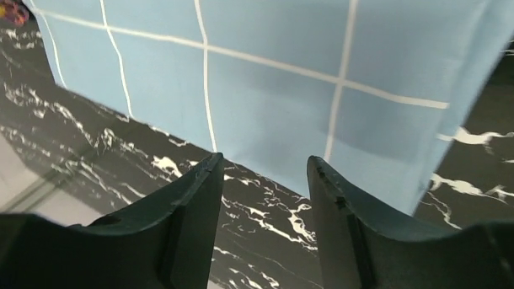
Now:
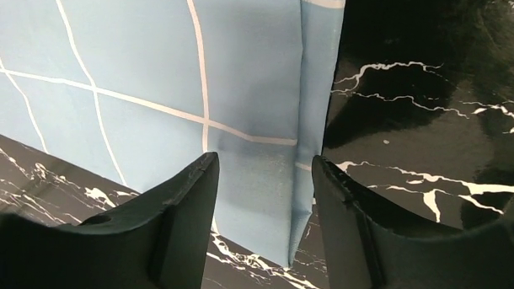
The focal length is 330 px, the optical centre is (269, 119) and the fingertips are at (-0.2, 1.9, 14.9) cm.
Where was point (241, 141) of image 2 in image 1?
[381, 101]
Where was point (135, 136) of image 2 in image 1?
[242, 99]
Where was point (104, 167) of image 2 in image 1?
[194, 131]
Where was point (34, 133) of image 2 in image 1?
[120, 93]
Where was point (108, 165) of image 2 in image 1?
[200, 129]
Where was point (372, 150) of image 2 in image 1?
out of view
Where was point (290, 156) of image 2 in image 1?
[436, 120]
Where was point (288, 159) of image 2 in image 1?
[433, 123]
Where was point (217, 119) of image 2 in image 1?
[356, 79]
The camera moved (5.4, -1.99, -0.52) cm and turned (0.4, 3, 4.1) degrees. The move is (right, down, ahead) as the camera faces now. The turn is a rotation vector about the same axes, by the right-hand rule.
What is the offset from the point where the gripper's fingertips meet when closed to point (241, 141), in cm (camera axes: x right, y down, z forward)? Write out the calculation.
In image 1: (381, 101)
Lens distortion: small
With the camera's turn undone = (381, 101) rotated by (-0.4, -3, -4.1) degrees = (361, 96)
Disparity in x = 361 - 241 = 120 px
Pixels from centre = 361 - 269 = 92 px
Depth = (focal length * move right - pixels from centre * move ahead) / disparity = (330 * 5.4 - 92 * (-0.52)) / 120 = (1782 - (-47.84)) / 120 = 1829.84 / 120 = 15.2 cm
Right of the camera = (x - centre x) * depth / focal length = (241 - 269) * 15.2 / 330 = -1.3 cm
Down from the camera = (y - centre y) * depth / focal length = (141 - 119) * 15.2 / 330 = 1.0 cm
Offset = (right, down, depth) - fingertips = (-1.3, 1.0, 15.2) - (-0.2, 1.9, 14.9) = (-1.1, -0.9, 0.3) cm
Would the fingertips close on that exact spot? maybe
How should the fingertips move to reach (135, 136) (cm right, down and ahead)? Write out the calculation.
In image 1: (242, 99)
Lens distortion: small
With the camera's turn undone = (242, 99) rotated by (-0.4, -3, -4.1) degrees = (223, 104)
Disparity in x = 223 - 135 = 88 px
Pixels from centre = 223 - 269 = -46 px
Depth = (focal length * move right - pixels from centre * move ahead) / disparity = (330 * 5.4 - (-46) * (-0.52)) / 88 = (1782 - 23.92) / 88 = 1758.08 / 88 = 20.0 cm
Right of the camera = (x - centre x) * depth / focal length = (135 - 269) * 20.0 / 330 = -8.1 cm
Down from the camera = (y - centre y) * depth / focal length = (136 - 119) * 20.0 / 330 = 1.0 cm
Offset = (right, down, depth) - fingertips = (-8.1, 1.0, 20.0) - (-0.2, 1.9, 14.9) = (-7.9, -0.9, 5.1) cm
Would the fingertips close on that exact spot? no
